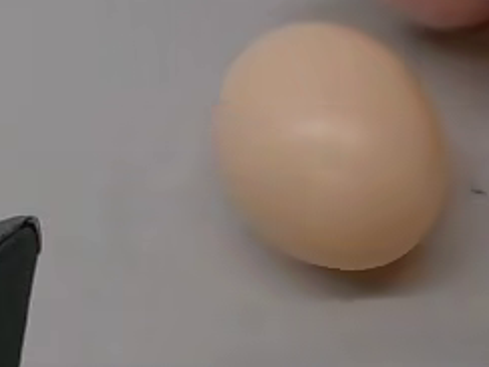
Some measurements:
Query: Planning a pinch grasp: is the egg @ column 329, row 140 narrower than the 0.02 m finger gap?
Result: No.
